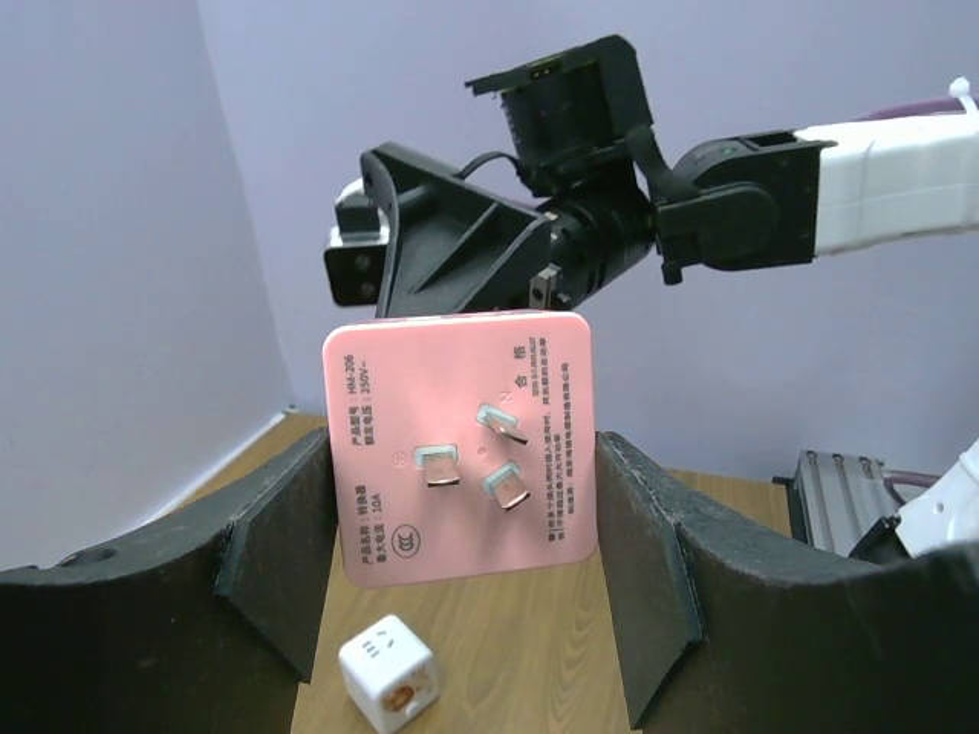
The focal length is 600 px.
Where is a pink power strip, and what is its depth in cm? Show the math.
Location: (461, 416)
Endpoints: (332, 457), (594, 437)
Apparent size = √((594 - 332)² + (457 - 437)²) = 263 px
Actual size ≈ 5.9 cm
Depth = focal length · actual size / apparent size = 600 · 5.9 / 263 = 13.5 cm
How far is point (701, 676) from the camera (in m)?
0.071
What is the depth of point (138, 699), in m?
0.063
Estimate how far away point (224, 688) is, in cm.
7.8
